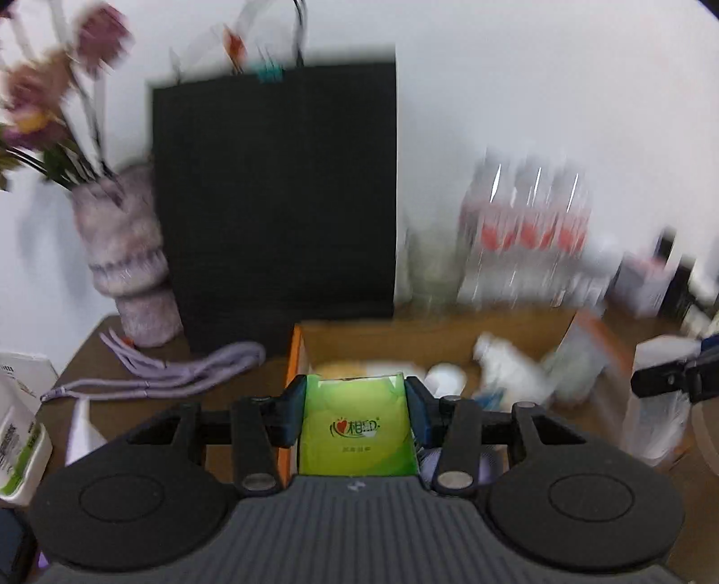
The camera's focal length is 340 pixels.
Q1. Which is further off, the open orange cardboard box at (295,355) or the green tissue packet at (357,429)?
A1. the open orange cardboard box

Q2. For point (352,143) and point (157,248), whose distance to the camera is larger?
A2. point (157,248)

Q3. Tell me the distance from the viewpoint to the black paper bag at (274,189).
A3. about 30.3 cm

Q4. How much distance separates the camera from point (229,476)?
A4. about 25.2 cm

